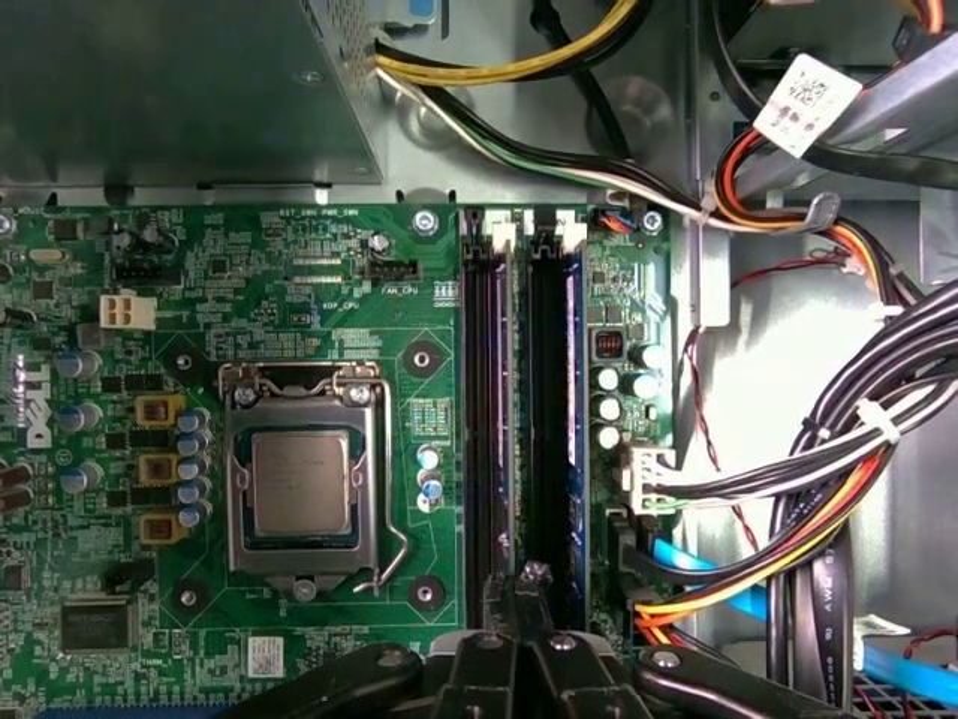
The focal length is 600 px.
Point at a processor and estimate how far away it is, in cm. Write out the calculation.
Location: (304, 483)
Endpoints: (299, 432), (299, 537)
Size in pixels = 537 − 432 = 105 px
Real size ≈ 3.2 cm
Depth = focal length × real size / size in pixels = 600 × 3.2 / 105 = 18.3 cm
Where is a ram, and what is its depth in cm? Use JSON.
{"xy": [574, 406], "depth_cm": 17.3}
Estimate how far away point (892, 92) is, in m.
0.107
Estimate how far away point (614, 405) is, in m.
0.180
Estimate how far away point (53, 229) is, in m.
0.183
